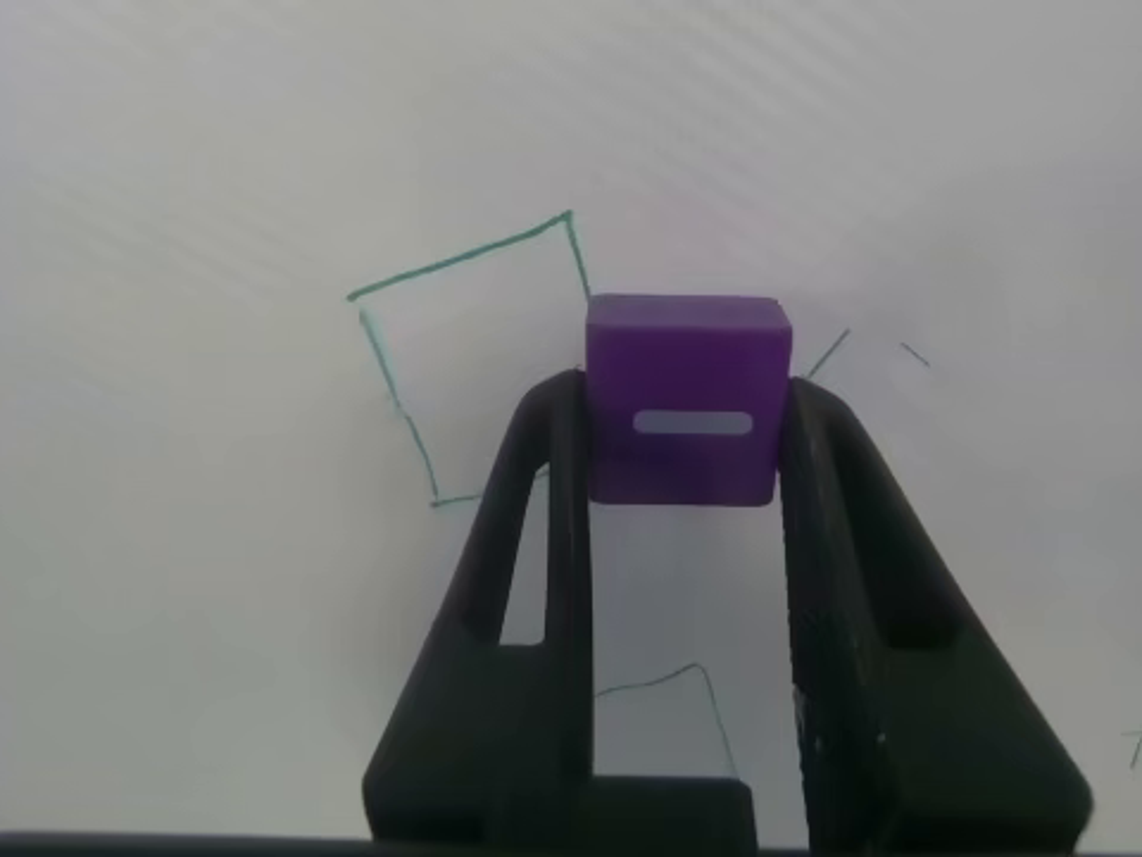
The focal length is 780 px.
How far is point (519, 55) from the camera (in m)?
0.134
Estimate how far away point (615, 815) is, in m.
0.061
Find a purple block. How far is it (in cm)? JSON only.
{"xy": [686, 372], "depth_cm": 11.0}
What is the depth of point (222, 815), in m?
0.201
